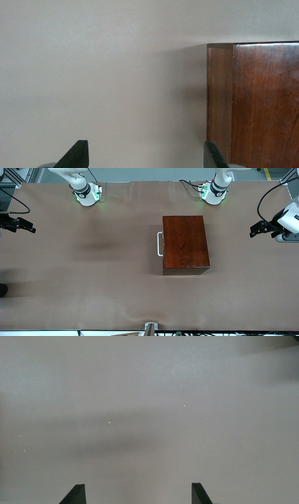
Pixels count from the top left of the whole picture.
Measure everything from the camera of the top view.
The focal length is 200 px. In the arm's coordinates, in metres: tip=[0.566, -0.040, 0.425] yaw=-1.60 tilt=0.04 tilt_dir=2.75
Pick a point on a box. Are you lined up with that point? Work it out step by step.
Box: at (268, 106)
Where the gripper would land: (157, 79)
Error right in the image: about 0.223 m
Error up in the image: about -0.026 m
Image right, in the arm's axes = (cos(yaw), sin(yaw)) = (cos(-1.60), sin(-1.60)) = (-0.029, -1.000)
Image up, in the arm's axes = (-sin(yaw), cos(yaw)) = (1.000, -0.029)
Move = error right * image right + error up * image up = 0.223 * (-0.029, -1.000) + (-0.026) * (1.000, -0.029) = (-0.032, -0.222) m
Goal = tip + move = (0.566, -0.040) + (-0.032, -0.222) = (0.534, -0.262) m
Length of the move = sqrt((-0.032)^2 + (-0.222)^2) = 0.224 m
Lined up (within 0.02 m)? 0.224 >= 0.02, so no
